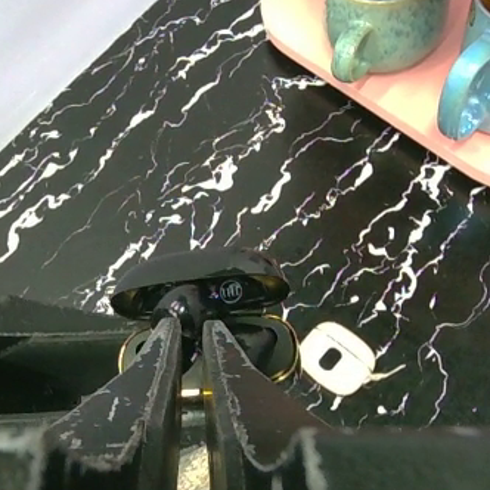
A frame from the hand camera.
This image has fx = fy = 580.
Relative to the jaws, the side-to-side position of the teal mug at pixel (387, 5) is 6.1 inches right.
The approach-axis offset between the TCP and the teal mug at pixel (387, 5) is 14.3 inches.
